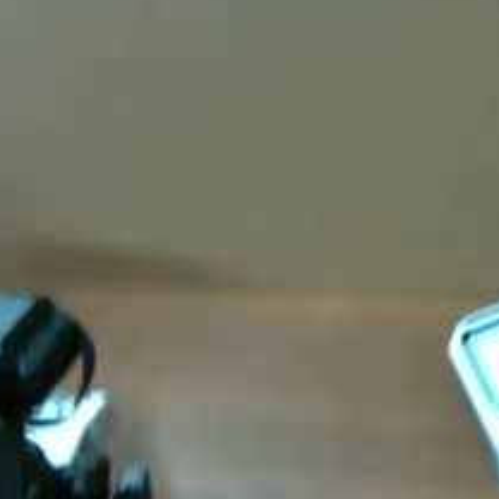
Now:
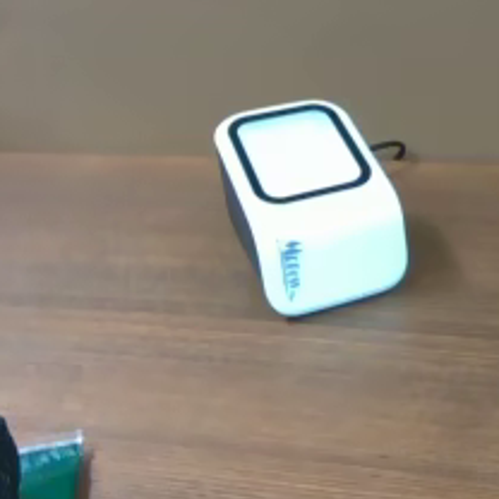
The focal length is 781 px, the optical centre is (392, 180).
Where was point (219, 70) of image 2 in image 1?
[426, 240]
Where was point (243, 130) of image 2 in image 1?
[472, 342]
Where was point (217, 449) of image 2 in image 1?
out of view
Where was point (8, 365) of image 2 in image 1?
out of view
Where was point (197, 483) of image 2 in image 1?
out of view
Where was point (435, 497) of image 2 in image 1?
out of view
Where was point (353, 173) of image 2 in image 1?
out of view
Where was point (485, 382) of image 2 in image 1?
out of view
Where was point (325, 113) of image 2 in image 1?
out of view
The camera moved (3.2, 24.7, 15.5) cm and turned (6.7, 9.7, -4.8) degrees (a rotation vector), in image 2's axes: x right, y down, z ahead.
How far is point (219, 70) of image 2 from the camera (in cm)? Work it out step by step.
Match in image 1: (426, 240)
Lens distortion: small
Without the rotation = (426, 240) rotated by (-6.7, -9.7, 4.8) degrees = (284, 331)
Shift in y = 331 - 70 = 261 px
Pixels from centre = 331 - 180 = 151 px
Depth = (focal length · move down - pixels from centre · move ahead) / shift = (781 · 24.7 - 151 · 15.5) / 261 = (19290.7 - 2340.5) / 261 = 16950.2 / 261 = 64.9 cm
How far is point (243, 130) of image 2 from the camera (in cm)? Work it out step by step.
Match in image 1: (472, 342)
Lens distortion: small
Without the rotation = (472, 342) rotated by (-6.7, -9.7, 4.8) degrees = (322, 441)
Shift in y = 441 - 130 = 311 px
Pixels from centre = 441 - 180 = 261 px
Depth = (focal length · move down - pixels from centre · move ahead) / shift = (781 · 24.7 - 261 · 15.5) / 311 = (19290.7 - 4045.5) / 311 = 15245.2 / 311 = 49.0 cm
